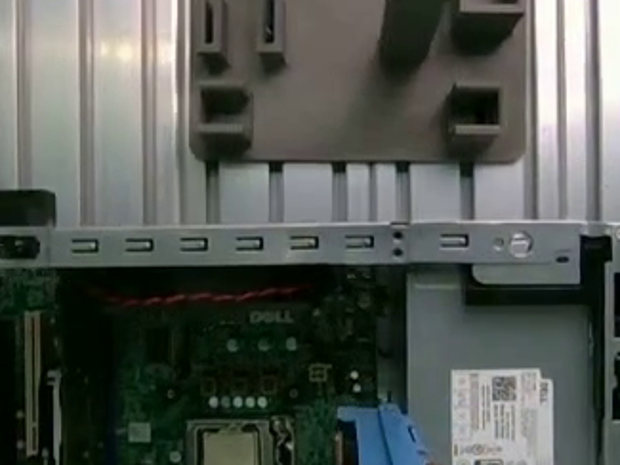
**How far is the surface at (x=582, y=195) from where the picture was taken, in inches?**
18.3

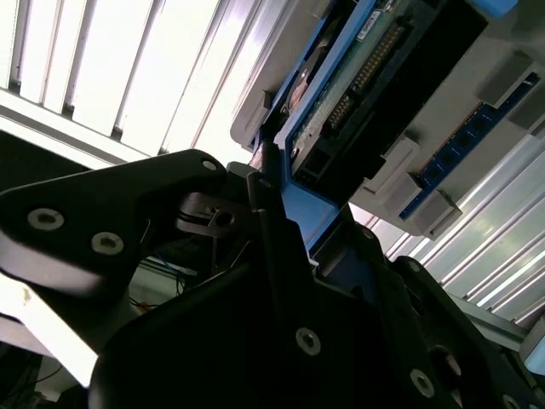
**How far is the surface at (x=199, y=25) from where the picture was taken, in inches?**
9.2

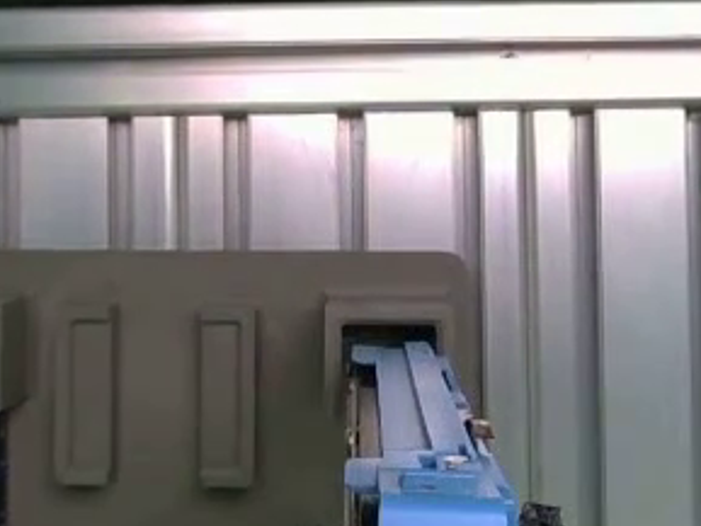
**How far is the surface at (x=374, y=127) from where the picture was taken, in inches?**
12.8

